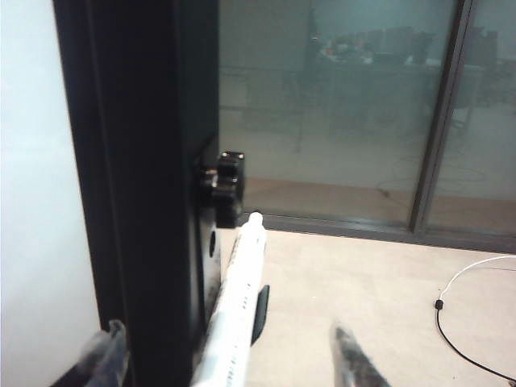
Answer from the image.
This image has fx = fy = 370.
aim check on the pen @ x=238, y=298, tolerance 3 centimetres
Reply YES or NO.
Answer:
YES
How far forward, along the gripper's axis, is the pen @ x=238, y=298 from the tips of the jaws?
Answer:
It's 2.9 centimetres.
